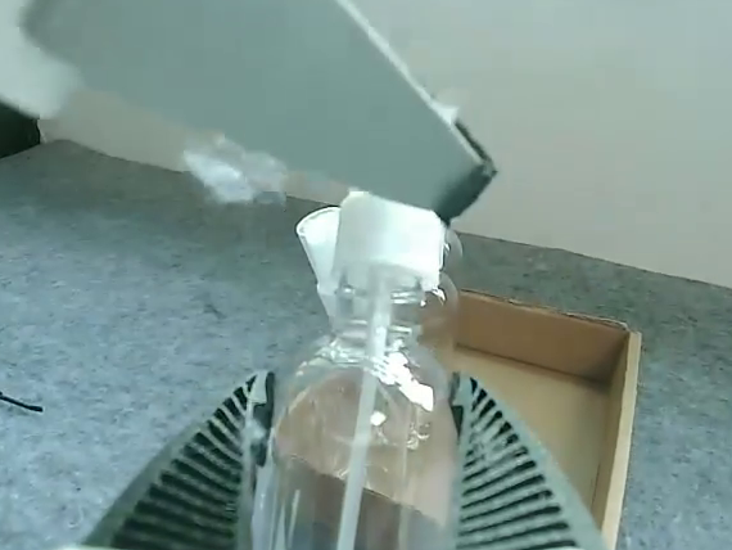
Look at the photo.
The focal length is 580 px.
> how much further is the spot at pixel (191, 195) than the spot at pixel (409, 7) from the cam
By about 13 cm.
> Relative to the camera, is the spot at pixel (491, 68) nearer than the spot at pixel (677, 544)?
no
> what's the real distance the spot at pixel (191, 195) to the spot at pixel (677, 544)
approx 49 cm
> What's the depth to the spot at pixel (383, 284)?
Its depth is about 12 cm.
> Estimate how far from the lens the spot at pixel (193, 464) is.
Estimated at 10 cm.
> Estimate depth: the spot at pixel (234, 288).
About 43 cm.
